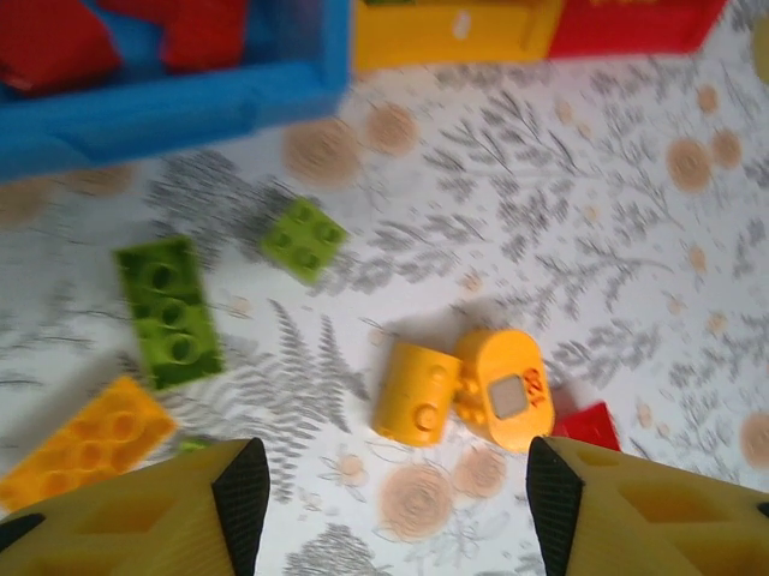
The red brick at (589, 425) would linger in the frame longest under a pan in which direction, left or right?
right
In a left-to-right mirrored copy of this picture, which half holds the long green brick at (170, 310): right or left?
right
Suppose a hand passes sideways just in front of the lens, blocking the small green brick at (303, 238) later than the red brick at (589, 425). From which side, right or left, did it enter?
right
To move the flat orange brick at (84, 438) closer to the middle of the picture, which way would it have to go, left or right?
right
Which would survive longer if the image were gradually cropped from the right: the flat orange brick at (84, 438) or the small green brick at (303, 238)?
the flat orange brick
